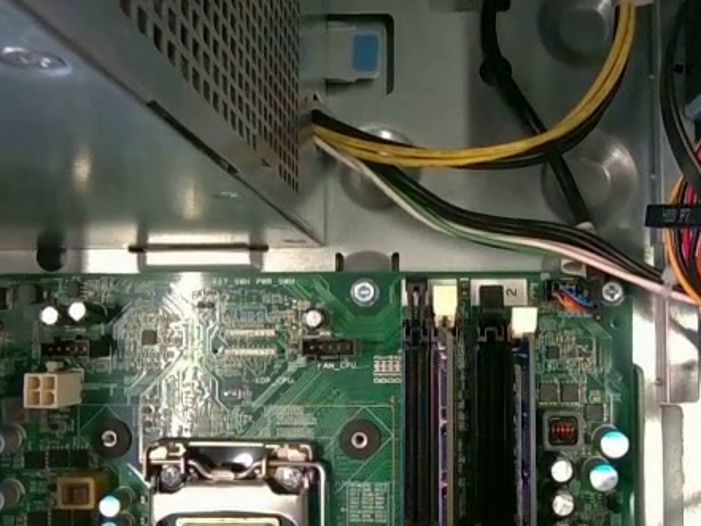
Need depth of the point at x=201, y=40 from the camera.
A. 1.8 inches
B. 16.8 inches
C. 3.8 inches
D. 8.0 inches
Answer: C
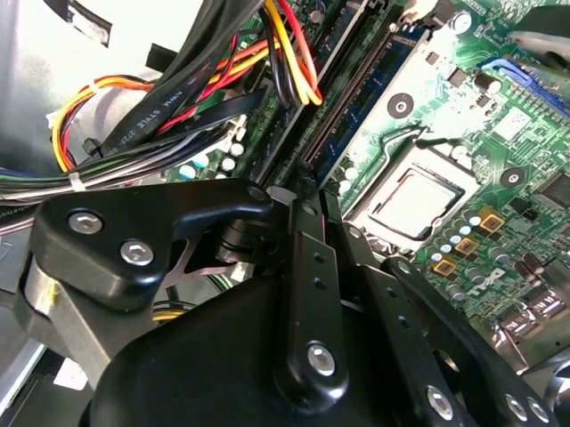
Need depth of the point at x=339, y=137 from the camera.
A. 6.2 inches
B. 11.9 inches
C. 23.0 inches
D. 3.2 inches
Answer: A
